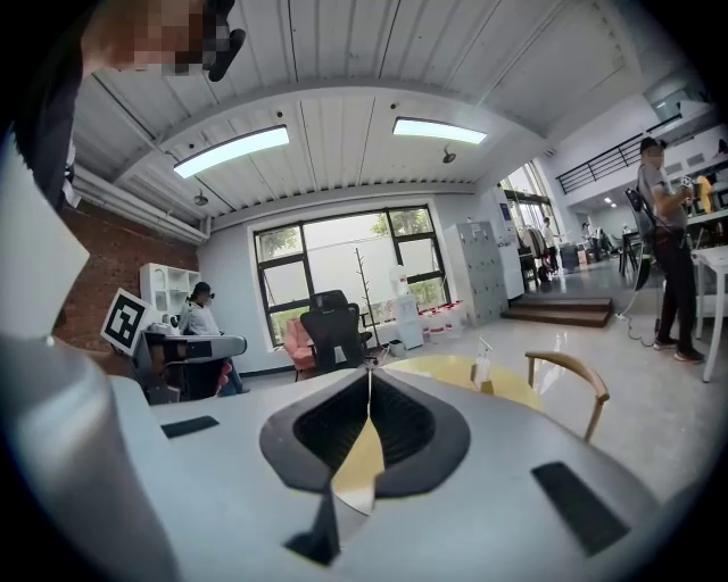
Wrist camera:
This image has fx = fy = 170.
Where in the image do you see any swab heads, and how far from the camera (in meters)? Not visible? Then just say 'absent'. absent
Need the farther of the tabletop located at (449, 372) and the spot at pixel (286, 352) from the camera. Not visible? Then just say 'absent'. the spot at pixel (286, 352)
